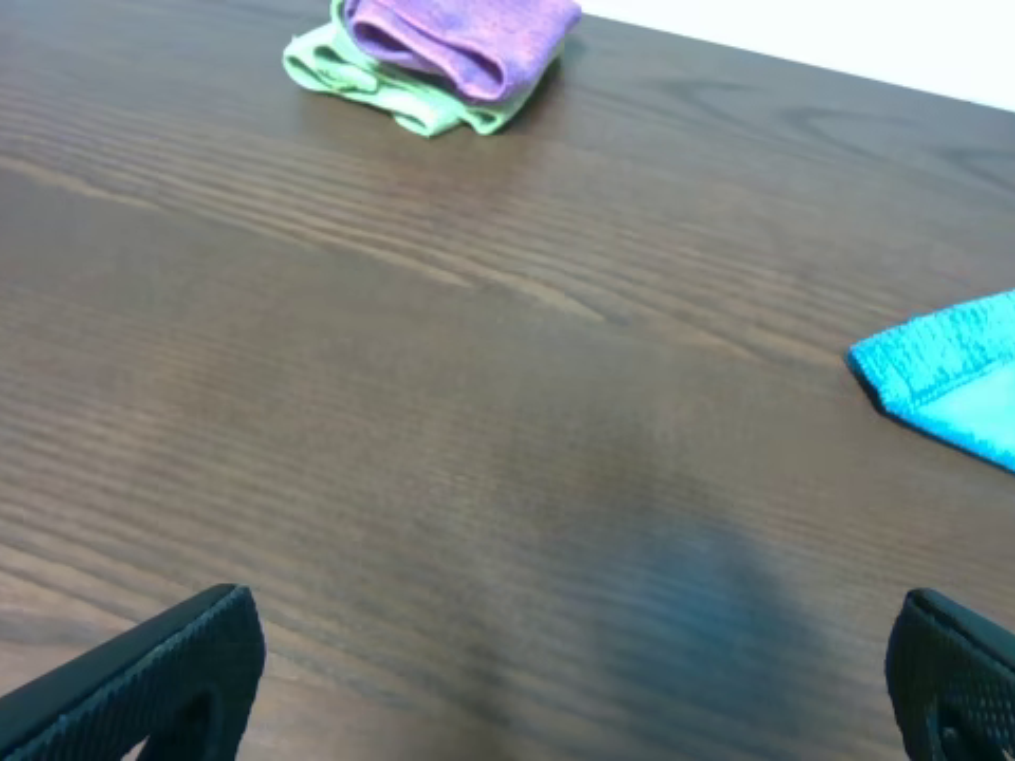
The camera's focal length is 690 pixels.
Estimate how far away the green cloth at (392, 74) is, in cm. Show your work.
Real span ≈ 12.9 cm
Endpoints: (302, 35), (504, 124)
Span in the image = √((504 − 302)² + (124 − 35)²) = 221 px
Distance = focal length × real span ÷ span in the image = 690 × 12.9 ÷ 221 = 40.3 cm
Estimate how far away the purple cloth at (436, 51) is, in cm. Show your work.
Real span ≈ 11.3 cm
Endpoints: (364, 51), (555, 51)
Span in the image = 555 − 364 = 191 px
Distance = focal length × real span ÷ span in the image = 690 × 11.3 ÷ 191 = 40.8 cm
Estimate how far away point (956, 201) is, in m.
0.43
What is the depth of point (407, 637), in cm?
21.2
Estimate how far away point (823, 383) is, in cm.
30.9
